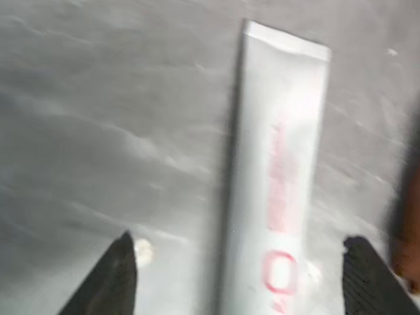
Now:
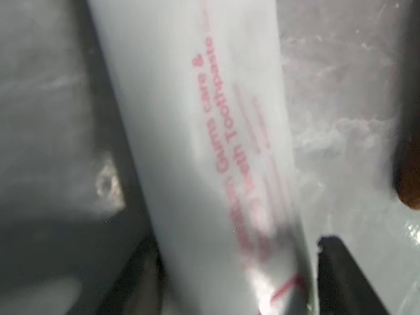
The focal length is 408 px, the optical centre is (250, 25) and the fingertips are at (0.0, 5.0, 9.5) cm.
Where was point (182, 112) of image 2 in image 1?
[261, 144]
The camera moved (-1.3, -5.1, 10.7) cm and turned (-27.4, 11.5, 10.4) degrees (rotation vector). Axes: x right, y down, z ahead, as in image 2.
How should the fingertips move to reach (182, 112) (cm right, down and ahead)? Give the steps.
In image 1: (261, 144)
Lens distortion: small, but non-square pixels can throw off triangulation
Estimated depth: about 8.8 cm
Right of the camera: about -1.5 cm
Down from the camera: about 1.7 cm
From the fingertips = (right, down, depth) - fingertips = (-1.5, 1.7, 8.8) - (0.0, 5.0, 9.5) = (-1.5, -3.3, -0.7) cm
Between the fingers? no
